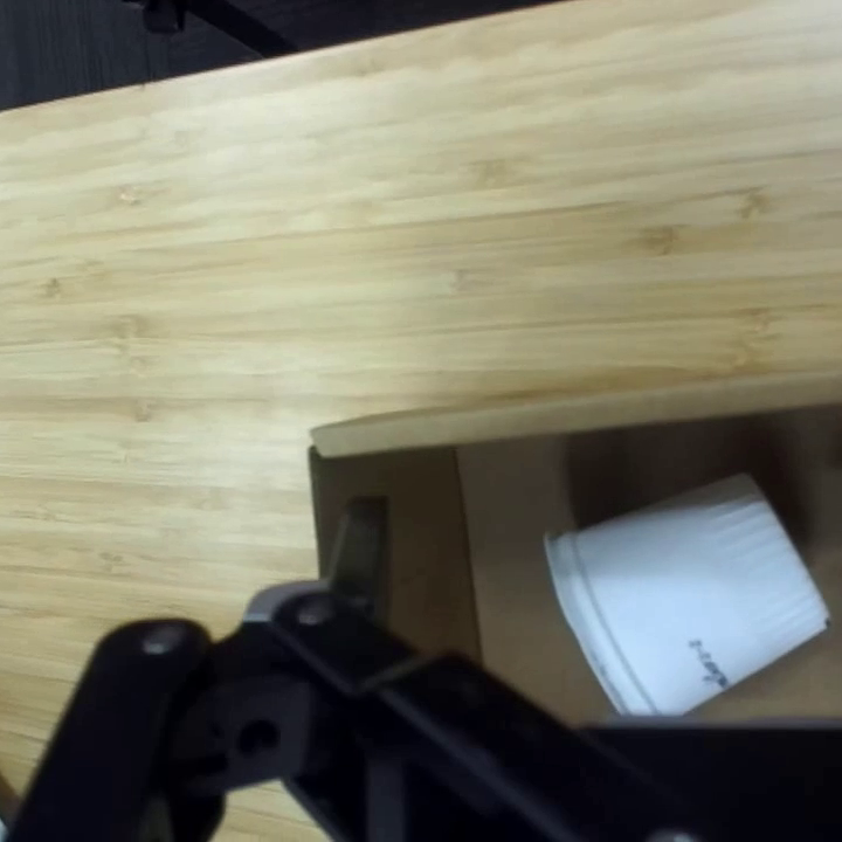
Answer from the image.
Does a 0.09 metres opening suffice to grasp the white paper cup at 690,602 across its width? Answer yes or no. yes
